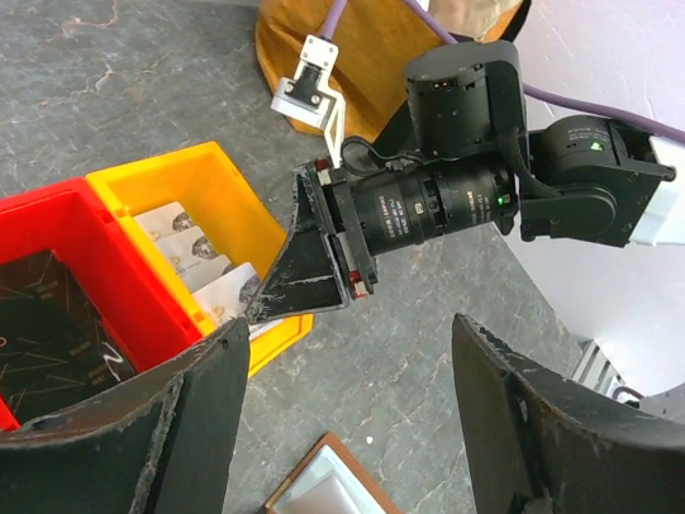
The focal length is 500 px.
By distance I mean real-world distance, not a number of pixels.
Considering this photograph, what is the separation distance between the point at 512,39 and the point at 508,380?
0.598 meters

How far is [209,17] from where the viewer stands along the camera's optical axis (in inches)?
25.13

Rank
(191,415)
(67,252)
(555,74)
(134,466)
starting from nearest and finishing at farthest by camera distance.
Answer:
(134,466)
(191,415)
(67,252)
(555,74)

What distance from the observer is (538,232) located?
1.024 ft

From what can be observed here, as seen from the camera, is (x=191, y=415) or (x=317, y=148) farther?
(x=317, y=148)

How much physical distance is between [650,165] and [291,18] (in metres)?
0.437

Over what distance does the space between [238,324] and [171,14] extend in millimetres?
583

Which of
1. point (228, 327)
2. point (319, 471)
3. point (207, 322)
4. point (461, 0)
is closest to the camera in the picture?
point (228, 327)

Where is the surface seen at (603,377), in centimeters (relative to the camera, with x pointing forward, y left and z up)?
(78.0, -42.0, -19.5)

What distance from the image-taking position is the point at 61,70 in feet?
1.535

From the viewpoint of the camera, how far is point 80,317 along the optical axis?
0.356 m

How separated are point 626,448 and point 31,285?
385 millimetres

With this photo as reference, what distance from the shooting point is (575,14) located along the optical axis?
2.245ft

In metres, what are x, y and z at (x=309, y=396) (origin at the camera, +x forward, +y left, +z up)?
(0.449, 0.030, -0.127)

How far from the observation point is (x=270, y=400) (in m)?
0.424

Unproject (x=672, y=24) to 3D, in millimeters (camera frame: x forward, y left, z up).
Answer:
(623, -424, 298)

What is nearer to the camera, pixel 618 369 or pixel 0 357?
pixel 0 357

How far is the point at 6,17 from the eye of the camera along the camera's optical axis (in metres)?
0.462

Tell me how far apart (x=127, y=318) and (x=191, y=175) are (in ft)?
0.453

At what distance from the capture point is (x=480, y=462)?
11.3 cm

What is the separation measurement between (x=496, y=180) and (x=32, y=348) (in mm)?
322

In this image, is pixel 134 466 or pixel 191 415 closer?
pixel 134 466

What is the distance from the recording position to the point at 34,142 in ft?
1.367
